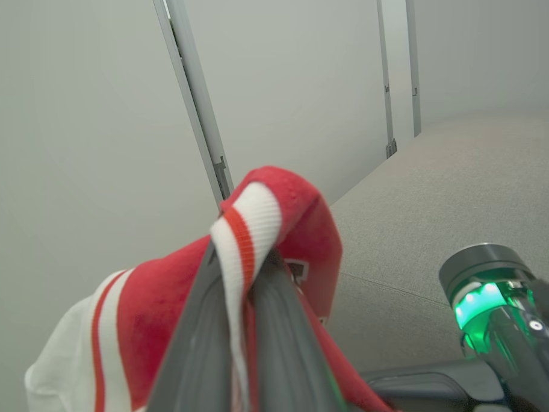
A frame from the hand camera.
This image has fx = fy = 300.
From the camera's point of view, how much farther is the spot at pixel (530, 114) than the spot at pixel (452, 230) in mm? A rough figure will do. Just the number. 443
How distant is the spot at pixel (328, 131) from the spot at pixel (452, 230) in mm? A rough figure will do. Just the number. 723
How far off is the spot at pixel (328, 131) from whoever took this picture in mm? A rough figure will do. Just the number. 1132
